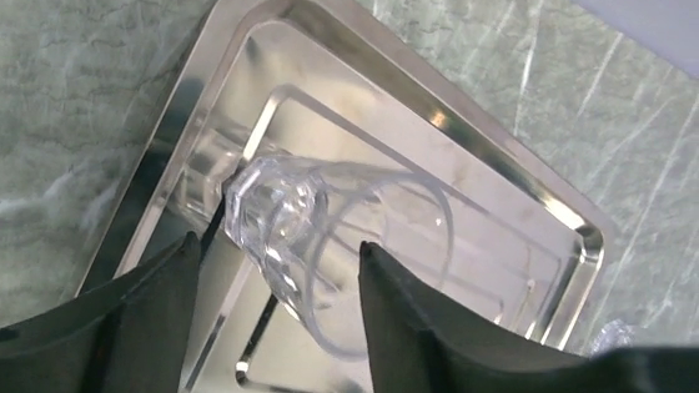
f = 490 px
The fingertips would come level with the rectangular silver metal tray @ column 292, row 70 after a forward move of 87 mm.
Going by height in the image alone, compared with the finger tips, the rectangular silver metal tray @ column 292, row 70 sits higher.
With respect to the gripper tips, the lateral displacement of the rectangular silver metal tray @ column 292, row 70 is 3 mm to the right.
